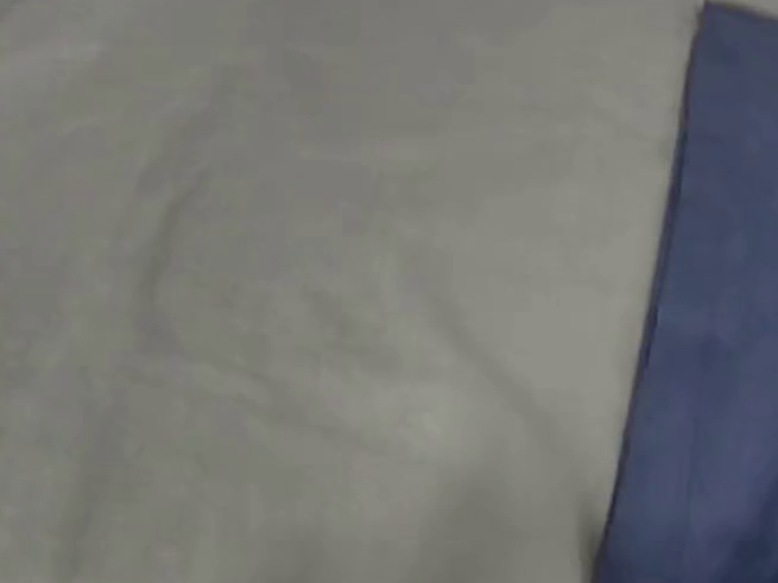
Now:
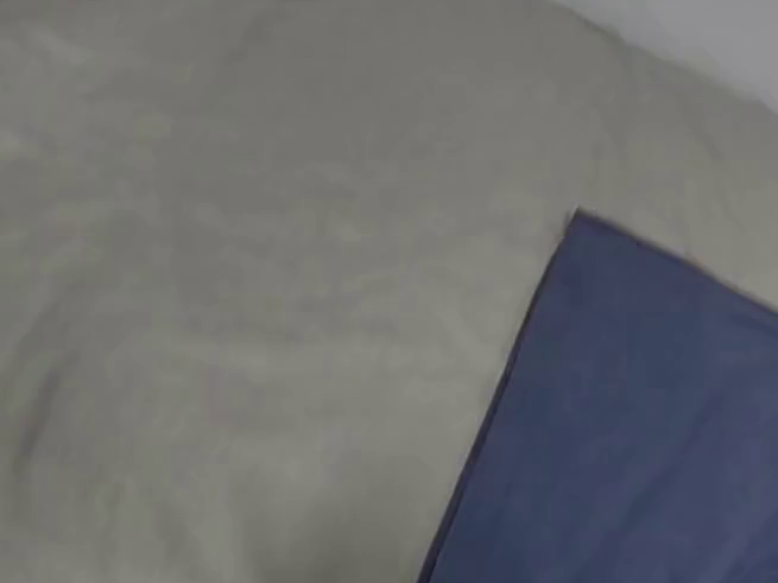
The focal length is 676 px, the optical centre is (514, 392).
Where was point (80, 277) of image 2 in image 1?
[192, 123]
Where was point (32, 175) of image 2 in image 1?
[123, 64]
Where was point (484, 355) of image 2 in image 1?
[652, 119]
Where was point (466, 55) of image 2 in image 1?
out of view
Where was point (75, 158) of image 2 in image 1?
[166, 42]
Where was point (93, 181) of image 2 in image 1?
[189, 52]
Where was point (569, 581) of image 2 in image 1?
out of view
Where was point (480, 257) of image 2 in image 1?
[619, 45]
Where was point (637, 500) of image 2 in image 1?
out of view
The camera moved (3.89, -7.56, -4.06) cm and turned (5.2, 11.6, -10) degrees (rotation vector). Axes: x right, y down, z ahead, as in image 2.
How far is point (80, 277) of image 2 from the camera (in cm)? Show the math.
Same point in image 1: (192, 123)
Lens distortion: too large to triangulate
Estimated depth ~ 30.7 cm
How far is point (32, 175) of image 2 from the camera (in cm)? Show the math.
Same point in image 1: (123, 64)
Lens distortion: too large to triangulate
Estimated depth ~ 34.0 cm
